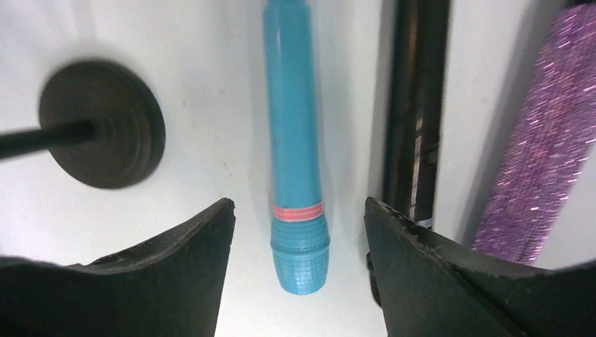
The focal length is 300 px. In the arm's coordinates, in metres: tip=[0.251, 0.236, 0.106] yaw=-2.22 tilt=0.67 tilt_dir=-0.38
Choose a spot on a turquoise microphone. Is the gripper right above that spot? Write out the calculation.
Turquoise microphone: at (295, 140)
Going straight down, the gripper lands at: (319, 172)
Gap right in the image ~ -0.015 m
Gap up in the image ~ 0.024 m
Image right, in the arm's axes = (cos(yaw), sin(yaw)) = (cos(-2.22), sin(-2.22)) = (-0.605, -0.797)
Image up, in the arm's axes = (-sin(yaw), cos(yaw)) = (0.797, -0.605)
Move = gap right * image right + gap up * image up = -0.015 * (-0.605, -0.797) + 0.024 * (0.797, -0.605) = (0.028, -0.003) m
New position = tip + move = (0.251, 0.236) + (0.028, -0.003) = (0.279, 0.233) m
Length of the move = sqrt(0.028**2 + (-0.003)**2) = 0.028 m
Lined up (within 0.02 m)? 0.028 >= 0.02, so no
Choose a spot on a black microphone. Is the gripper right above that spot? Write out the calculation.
Black microphone: at (415, 105)
Going straight down, the gripper lands at: (319, 172)
Gap right in the image ~ 0.059 m
Gap up in the image ~ 0.046 m
Image right, in the arm's axes = (cos(yaw), sin(yaw)) = (cos(-2.22), sin(-2.22)) = (-0.605, -0.797)
Image up, in the arm's axes = (-sin(yaw), cos(yaw)) = (0.797, -0.605)
Move = gap right * image right + gap up * image up = 0.059 * (-0.605, -0.797) + 0.046 * (0.797, -0.605) = (0.001, -0.075) m
New position = tip + move = (0.251, 0.236) + (0.001, -0.075) = (0.252, 0.161) m
Length of the move = sqrt(0.001**2 + (-0.075)**2) = 0.075 m
Lined up (within 0.02 m)? 0.075 >= 0.02, so no
